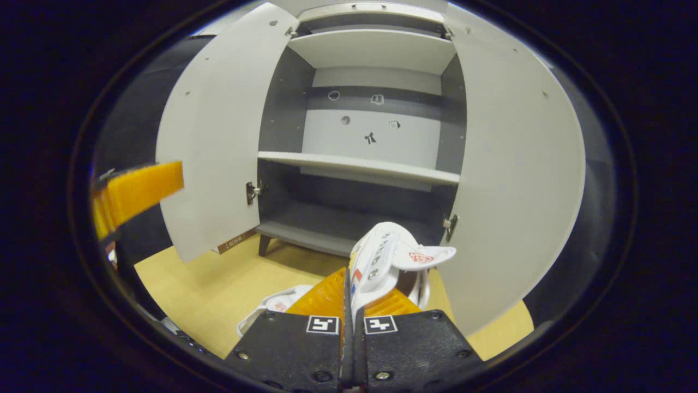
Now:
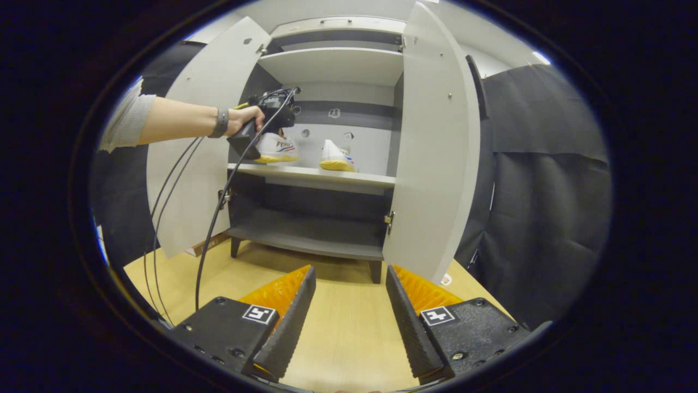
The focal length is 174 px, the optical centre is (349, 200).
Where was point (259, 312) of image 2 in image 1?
on the gripper
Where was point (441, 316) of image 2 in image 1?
on the gripper
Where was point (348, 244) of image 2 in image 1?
hidden
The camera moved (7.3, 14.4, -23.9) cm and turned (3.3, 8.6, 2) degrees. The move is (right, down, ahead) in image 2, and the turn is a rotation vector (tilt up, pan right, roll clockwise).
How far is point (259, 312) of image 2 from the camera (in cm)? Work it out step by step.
Match in image 1: it moves with the camera, so can't triangulate
Estimated depth ≈ 6.3 cm
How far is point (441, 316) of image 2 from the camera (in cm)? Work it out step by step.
Match in image 1: it moves with the camera, so can't triangulate
Estimated depth ≈ 6.0 cm
